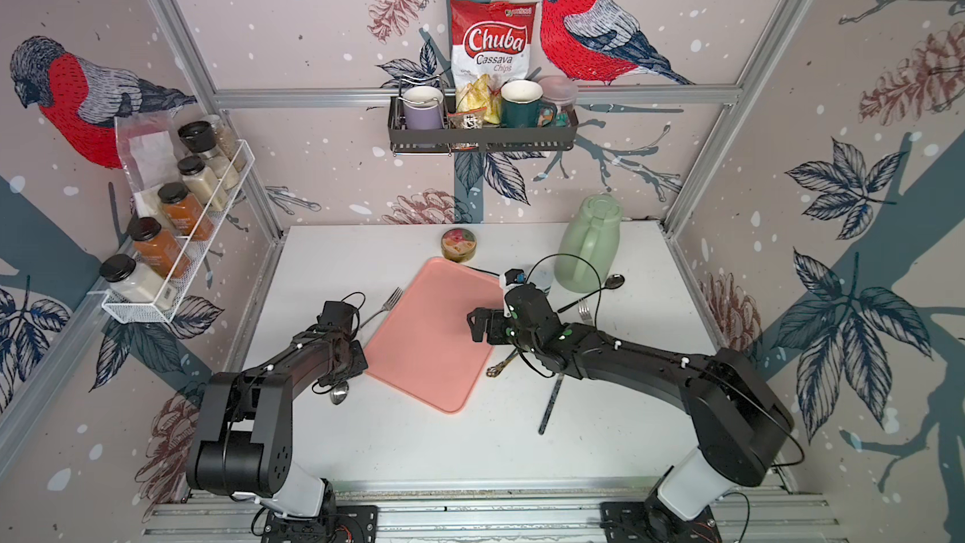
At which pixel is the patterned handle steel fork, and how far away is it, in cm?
(546, 414), 87.4 cm
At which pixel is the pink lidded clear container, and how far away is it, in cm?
(564, 96), 85.1 cm
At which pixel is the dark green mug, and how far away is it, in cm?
(523, 103), 80.9 cm
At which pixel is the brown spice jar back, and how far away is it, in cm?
(225, 138), 86.3 cm
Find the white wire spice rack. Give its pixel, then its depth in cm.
(248, 153), 93.5 cm
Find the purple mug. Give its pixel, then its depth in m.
(423, 107), 0.821 m
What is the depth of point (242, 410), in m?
0.499
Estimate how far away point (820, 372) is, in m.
0.780
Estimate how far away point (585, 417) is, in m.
0.876
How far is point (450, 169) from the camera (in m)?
1.152
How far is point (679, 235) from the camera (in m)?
1.263
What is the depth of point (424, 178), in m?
1.174
